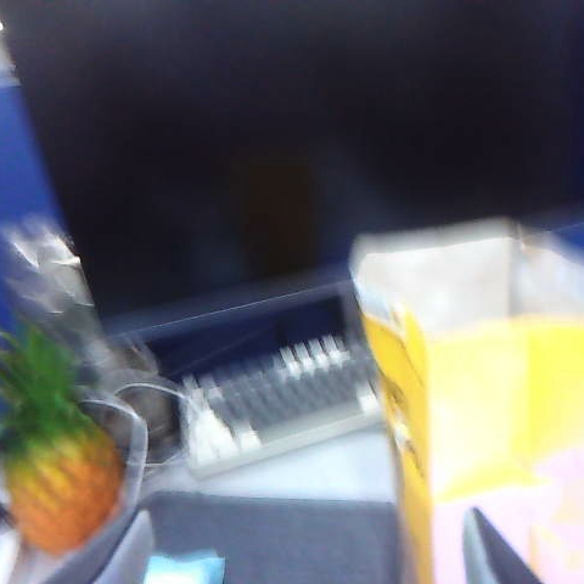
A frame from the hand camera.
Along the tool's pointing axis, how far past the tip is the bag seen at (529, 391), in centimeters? Around 12.7 cm to go.
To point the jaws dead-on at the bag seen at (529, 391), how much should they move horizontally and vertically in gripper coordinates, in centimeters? You'd move 8.4 cm right and 7.5 cm down.
